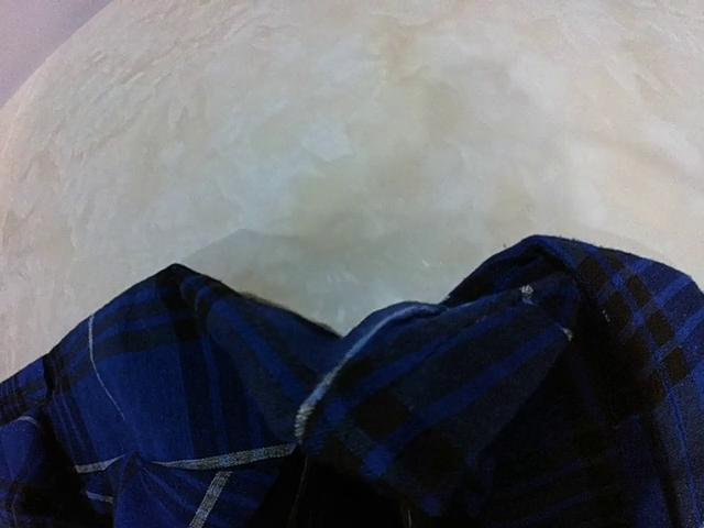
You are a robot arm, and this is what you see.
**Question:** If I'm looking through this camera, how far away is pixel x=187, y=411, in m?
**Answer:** 0.114

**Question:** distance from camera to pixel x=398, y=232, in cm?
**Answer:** 11.6

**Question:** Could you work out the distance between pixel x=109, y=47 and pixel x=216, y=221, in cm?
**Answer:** 23.8

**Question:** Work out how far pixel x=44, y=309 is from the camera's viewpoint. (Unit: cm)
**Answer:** 16.7

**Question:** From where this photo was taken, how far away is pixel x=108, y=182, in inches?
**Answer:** 6.7

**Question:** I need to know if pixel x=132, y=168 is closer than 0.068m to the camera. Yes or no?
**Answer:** no

